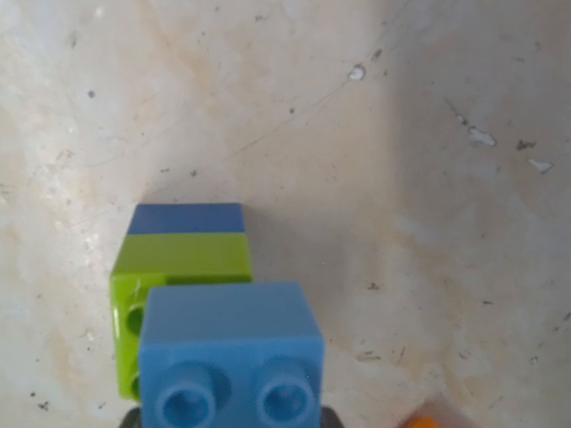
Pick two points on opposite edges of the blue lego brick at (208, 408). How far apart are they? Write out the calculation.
Actual size ~ 2.8 cm
Opposite edges: (141, 408), (319, 408)
Size in the image = 319 - 141 = 178 px
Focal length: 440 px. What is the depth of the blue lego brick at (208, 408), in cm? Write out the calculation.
Depth = focal length * actual size / size in the image = 440 * 2.8 / 178 = 6.9 cm
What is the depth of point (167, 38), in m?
0.12
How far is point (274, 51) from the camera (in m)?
0.12
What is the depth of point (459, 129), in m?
0.13
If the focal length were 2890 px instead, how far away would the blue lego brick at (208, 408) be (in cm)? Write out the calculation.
Depth = focal length * actual size / size in the image = 2890 * 2.8 / 178 = 45.5 cm
